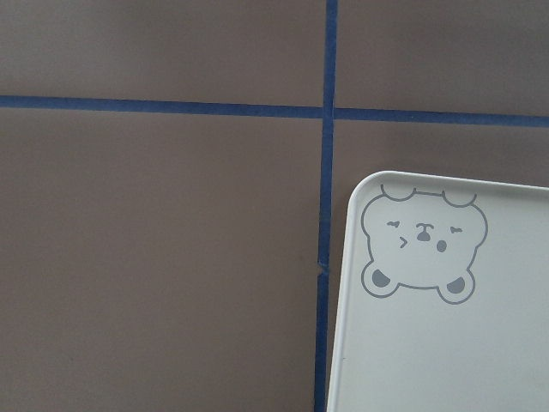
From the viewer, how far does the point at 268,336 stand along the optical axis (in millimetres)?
347

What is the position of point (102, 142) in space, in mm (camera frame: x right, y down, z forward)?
(-146, -56, 339)

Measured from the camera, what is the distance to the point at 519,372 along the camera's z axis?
0.35 meters

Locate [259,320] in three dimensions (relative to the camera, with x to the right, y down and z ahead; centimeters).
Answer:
(-1.3, 9.7, 34.6)

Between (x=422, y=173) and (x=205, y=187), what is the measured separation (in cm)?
19.0

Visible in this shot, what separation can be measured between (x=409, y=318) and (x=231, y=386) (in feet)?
0.55

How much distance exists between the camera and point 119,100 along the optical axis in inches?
13.34

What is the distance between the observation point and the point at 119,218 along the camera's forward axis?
34.0cm

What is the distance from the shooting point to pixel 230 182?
344 millimetres

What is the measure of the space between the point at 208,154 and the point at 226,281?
0.11 m

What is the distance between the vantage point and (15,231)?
0.34m

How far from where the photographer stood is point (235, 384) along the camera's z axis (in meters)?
0.35

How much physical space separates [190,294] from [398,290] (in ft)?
0.59

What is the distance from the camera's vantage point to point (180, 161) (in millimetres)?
342

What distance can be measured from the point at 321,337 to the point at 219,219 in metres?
0.14

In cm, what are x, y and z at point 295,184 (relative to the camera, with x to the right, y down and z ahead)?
(1.8, -2.1, 34.6)

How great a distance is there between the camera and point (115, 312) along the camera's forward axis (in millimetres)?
341

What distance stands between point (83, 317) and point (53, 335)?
0.098 feet
